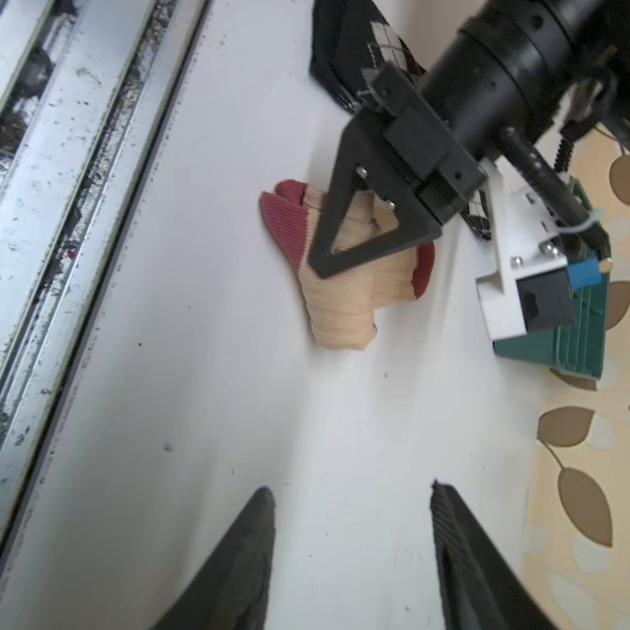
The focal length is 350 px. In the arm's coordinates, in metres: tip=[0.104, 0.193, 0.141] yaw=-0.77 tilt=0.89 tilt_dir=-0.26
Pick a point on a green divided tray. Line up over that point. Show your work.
Green divided tray: pixel (543, 350)
Where the gripper would land: (161, 395)
Error right in the image ≈ 0.410 m
Error up in the image ≈ -0.028 m, after correcting for the viewing angle (in raw pixels, the point is above the landing spot)
Image right, in the arm's axes = (cos(yaw), sin(yaw)) = (cos(-0.77), sin(-0.77)) = (0.718, -0.696)
Image up, in the arm's axes = (-sin(yaw), cos(yaw)) = (0.696, 0.718)
Move = error right * image right + error up * image up = 0.410 * (0.718, -0.696) + (-0.028) * (0.696, 0.718) = (0.275, -0.305) m
Target = tip + move = (0.104, 0.193) + (0.275, -0.305) = (0.379, -0.112) m
Length of the move = sqrt(0.275^2 + (-0.305)^2) = 0.411 m
Lined up before the move (within 0.02 m)? 0.411 >= 0.02, so no
